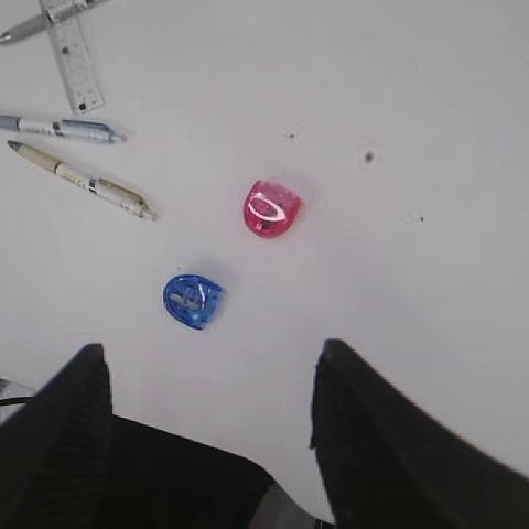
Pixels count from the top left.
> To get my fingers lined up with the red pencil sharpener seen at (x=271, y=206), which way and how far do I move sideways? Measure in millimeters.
right 50
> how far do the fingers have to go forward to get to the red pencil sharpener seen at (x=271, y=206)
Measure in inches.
10.4
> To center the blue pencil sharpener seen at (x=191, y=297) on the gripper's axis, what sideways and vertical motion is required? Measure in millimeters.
left 9 / down 127
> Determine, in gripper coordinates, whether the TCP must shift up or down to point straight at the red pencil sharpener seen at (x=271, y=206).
down
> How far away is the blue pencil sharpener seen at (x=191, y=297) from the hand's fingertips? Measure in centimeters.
27.8
